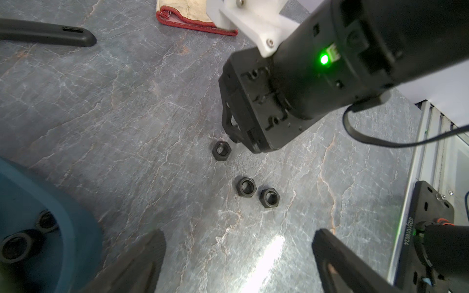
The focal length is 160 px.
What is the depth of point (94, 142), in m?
0.178
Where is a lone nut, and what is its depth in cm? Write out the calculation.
Pixel: (220, 151)
Edges: (216, 159), (226, 142)
Apparent size = sqrt((226 - 216)^2 + (159 - 142)^2) = 20 px
Physical size ≈ 2.4 cm
Depth = focal length * physical size / apparent size = 160 * 2.4 / 20 = 19.2 cm
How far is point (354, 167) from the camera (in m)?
0.258
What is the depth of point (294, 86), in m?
0.098
